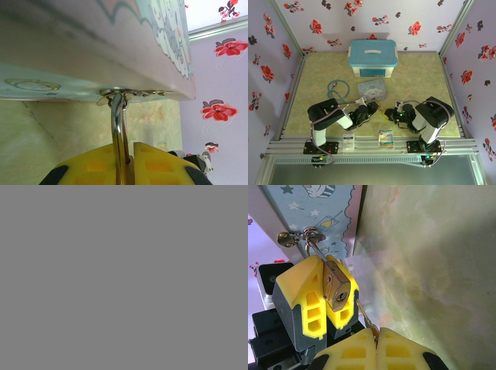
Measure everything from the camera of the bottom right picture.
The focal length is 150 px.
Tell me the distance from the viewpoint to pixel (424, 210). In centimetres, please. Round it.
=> I'd estimate 6 centimetres.
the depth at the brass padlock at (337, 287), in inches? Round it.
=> Estimated at 4 inches.
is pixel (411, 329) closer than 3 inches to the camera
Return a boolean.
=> false
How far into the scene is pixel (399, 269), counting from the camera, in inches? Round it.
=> Roughly 4 inches.
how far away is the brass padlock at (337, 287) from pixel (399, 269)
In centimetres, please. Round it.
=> Roughly 4 centimetres.
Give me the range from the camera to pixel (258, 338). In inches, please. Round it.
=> Close to 5 inches.
